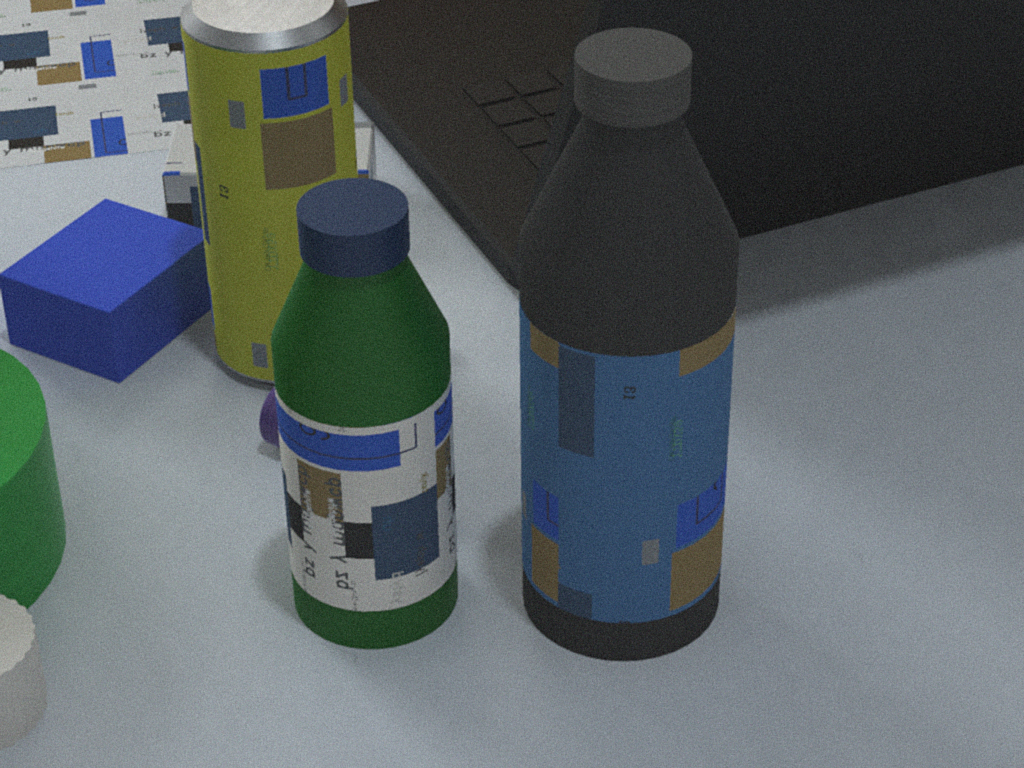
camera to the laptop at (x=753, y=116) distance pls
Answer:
Around 76.1 centimeters.
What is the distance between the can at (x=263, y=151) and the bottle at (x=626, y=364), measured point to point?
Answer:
Around 17.4 centimeters.
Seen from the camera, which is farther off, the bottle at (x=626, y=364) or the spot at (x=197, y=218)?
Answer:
The spot at (x=197, y=218).
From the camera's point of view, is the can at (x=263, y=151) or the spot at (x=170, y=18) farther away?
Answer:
The spot at (x=170, y=18).
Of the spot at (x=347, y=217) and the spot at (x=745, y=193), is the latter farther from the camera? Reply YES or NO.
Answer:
YES.
